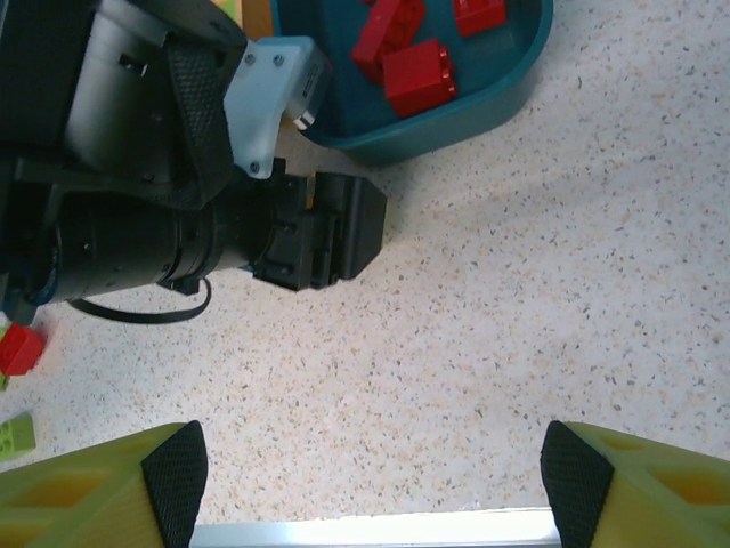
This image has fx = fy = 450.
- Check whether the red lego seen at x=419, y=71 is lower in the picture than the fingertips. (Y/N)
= N
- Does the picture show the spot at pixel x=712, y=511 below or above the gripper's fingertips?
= below
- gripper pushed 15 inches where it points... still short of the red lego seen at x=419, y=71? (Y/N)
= N
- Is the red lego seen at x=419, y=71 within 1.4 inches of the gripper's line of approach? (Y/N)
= N
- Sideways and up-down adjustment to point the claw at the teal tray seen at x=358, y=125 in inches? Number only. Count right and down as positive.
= (-0.3, -1.1)
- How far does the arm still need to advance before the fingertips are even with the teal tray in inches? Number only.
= 11.1
